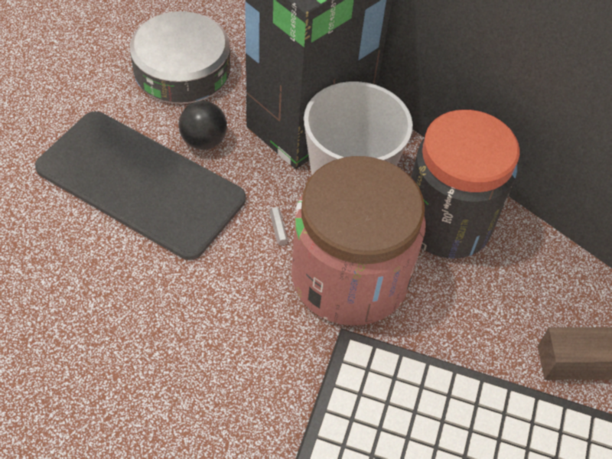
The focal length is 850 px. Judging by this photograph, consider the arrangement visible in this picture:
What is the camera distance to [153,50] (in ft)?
2.344

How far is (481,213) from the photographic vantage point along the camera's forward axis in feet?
1.965

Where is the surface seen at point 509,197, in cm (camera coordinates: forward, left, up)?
(68.9, -16.6, 2.6)

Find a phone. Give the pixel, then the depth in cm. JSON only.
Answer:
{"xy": [141, 184], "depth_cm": 66.7}

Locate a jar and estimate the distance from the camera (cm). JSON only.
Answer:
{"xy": [356, 239], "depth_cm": 54.2}

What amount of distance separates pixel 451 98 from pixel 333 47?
113 mm

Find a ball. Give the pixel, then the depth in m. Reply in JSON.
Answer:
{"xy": [203, 125], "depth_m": 0.670}

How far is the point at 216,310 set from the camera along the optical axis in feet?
2.018

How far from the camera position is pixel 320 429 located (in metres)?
0.550

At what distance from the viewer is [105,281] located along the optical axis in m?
0.625

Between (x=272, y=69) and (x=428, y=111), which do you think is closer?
(x=272, y=69)

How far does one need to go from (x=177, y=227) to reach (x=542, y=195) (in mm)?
283

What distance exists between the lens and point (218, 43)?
2.373 ft

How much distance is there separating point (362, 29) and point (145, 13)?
26.0 centimetres

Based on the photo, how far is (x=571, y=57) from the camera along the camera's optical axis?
561 millimetres

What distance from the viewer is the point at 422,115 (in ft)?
2.316

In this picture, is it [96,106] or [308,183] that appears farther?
[96,106]

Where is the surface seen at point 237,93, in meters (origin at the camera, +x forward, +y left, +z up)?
(0.739, 0.060, 0.119)

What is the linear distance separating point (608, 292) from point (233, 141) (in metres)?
0.321

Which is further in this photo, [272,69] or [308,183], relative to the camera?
[272,69]
